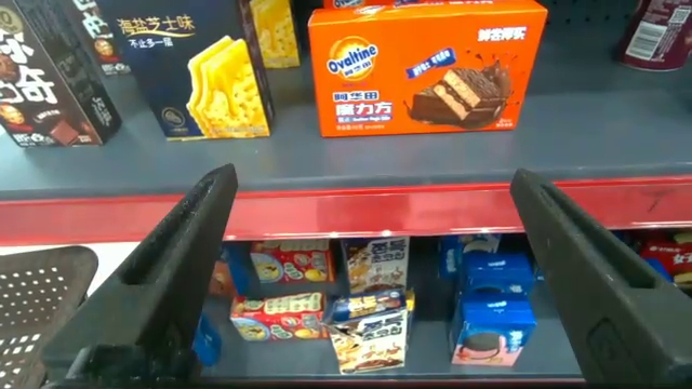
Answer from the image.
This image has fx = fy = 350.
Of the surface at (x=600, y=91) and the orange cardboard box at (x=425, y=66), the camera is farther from the surface at (x=600, y=91).
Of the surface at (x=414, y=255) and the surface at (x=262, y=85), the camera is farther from the surface at (x=414, y=255).
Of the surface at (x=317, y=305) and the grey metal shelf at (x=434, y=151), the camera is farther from the surface at (x=317, y=305).
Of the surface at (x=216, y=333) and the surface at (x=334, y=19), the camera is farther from the surface at (x=216, y=333).
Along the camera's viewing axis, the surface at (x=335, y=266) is 64.9 centimeters out.
